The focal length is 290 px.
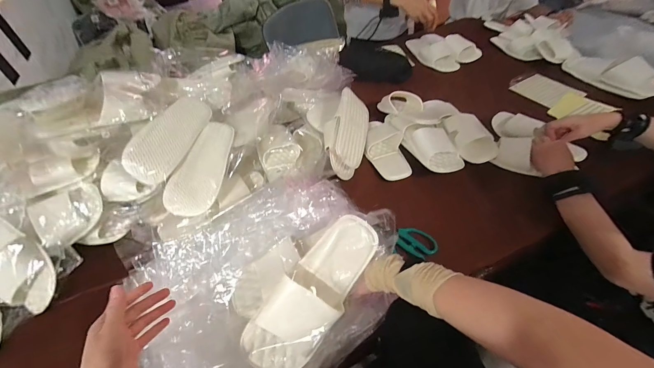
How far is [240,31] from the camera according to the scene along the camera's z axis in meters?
2.086

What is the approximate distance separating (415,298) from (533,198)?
0.441 metres

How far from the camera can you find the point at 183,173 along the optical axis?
0.605m

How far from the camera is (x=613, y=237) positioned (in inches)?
22.88

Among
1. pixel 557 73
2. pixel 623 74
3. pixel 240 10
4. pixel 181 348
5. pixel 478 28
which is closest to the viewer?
pixel 181 348

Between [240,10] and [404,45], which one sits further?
[240,10]

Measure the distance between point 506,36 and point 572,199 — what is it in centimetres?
87.5

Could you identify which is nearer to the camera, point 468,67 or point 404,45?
point 468,67

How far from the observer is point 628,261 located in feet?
1.850

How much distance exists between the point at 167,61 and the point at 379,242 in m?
0.778

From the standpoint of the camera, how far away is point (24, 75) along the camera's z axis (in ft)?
4.297

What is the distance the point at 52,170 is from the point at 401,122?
2.688ft

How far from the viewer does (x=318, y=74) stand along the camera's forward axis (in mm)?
935

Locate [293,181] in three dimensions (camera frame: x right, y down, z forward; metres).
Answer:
(-0.075, -0.005, 0.646)

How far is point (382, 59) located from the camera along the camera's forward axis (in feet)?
3.614

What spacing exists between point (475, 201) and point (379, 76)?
0.569 meters

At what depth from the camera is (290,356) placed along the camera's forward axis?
0.446 m

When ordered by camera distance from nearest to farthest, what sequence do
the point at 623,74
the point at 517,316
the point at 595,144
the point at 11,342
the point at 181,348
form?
the point at 517,316
the point at 181,348
the point at 11,342
the point at 595,144
the point at 623,74

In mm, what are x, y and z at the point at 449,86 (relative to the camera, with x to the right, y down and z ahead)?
(447, -355, 1065)

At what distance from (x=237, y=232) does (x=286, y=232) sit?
0.323 ft

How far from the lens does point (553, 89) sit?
3.229 ft

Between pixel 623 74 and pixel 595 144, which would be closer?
pixel 595 144

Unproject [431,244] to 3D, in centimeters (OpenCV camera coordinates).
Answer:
(21.7, 12.5, 60.3)
